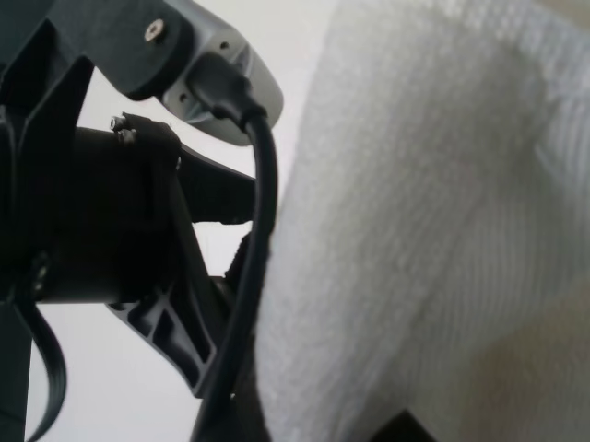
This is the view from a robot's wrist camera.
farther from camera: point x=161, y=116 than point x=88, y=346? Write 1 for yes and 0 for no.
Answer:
0
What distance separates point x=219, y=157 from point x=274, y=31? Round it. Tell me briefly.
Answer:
About 3 in.
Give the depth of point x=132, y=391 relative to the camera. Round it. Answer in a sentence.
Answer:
Point x=132, y=391 sits about 16 in away.
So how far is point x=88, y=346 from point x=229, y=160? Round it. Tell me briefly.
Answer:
About 9 in, straight-line.
